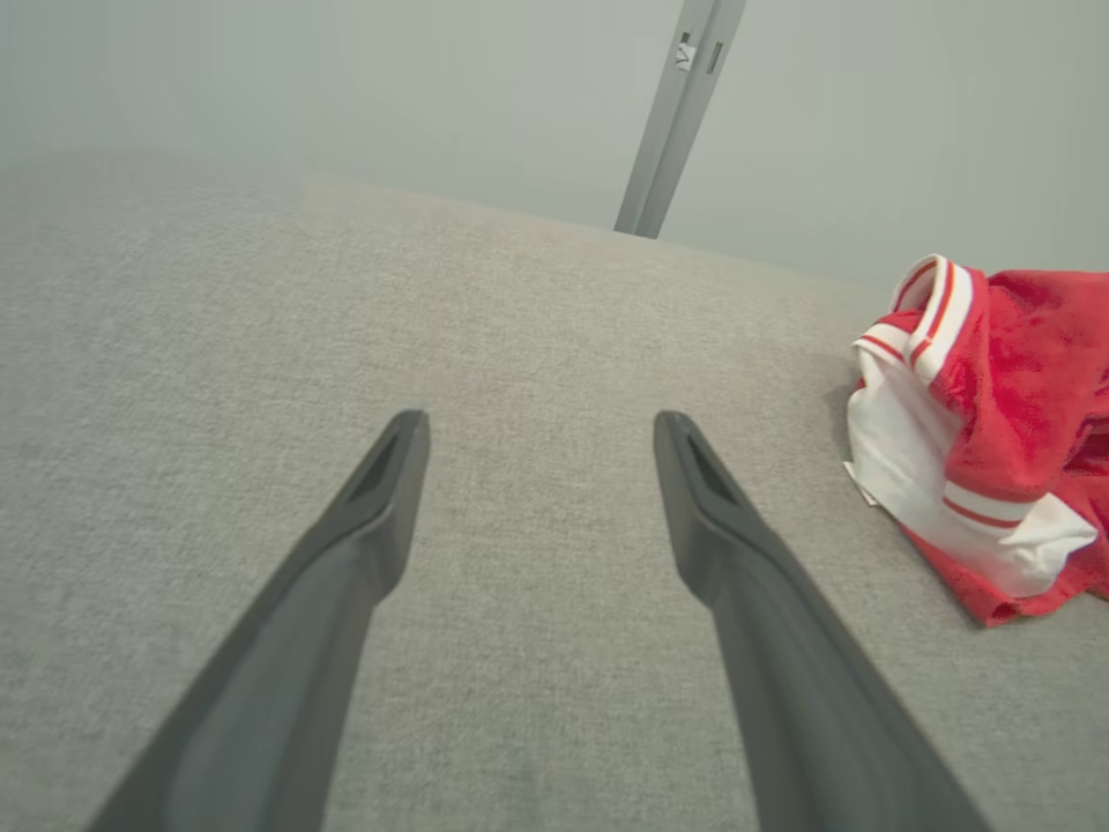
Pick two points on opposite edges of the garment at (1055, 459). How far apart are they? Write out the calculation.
Real span: about 14.5 cm
Opposite edges: (1055, 272), (1055, 608)
Span in the image = 608 - 272 = 336 px
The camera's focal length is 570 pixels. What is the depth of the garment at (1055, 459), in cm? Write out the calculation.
Depth = focal length * real span / span in the image = 570 * 14.5 / 336 = 24.6 cm
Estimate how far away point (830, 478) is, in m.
0.259
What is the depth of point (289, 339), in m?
0.253
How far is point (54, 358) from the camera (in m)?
0.217
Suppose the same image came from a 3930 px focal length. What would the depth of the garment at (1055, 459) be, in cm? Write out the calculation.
Depth = focal length * real span / span in the image = 3930 * 14.5 / 336 = 169.6 cm
